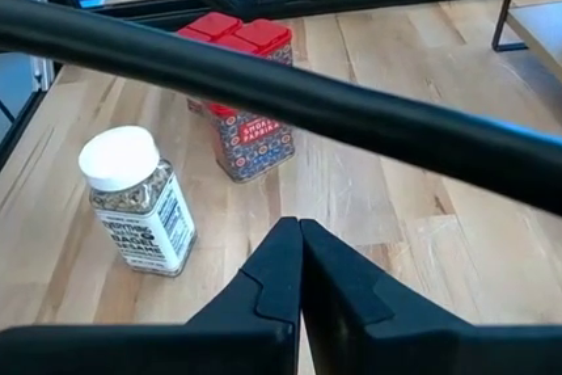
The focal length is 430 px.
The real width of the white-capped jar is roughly 54mm.
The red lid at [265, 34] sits 378mm from the camera.
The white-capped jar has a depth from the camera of 252mm.
